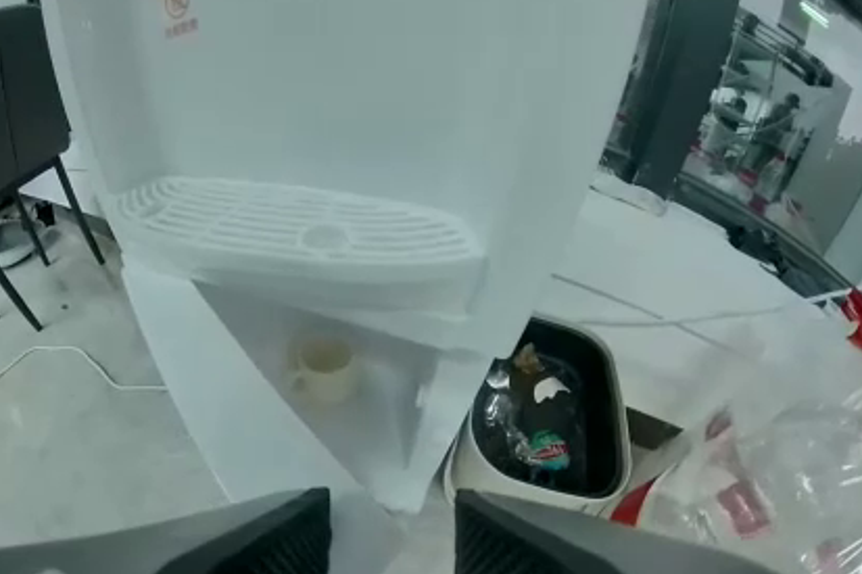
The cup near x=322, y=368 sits 41.9 centimeters from the camera.
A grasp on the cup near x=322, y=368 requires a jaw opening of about 9.1 centimeters.
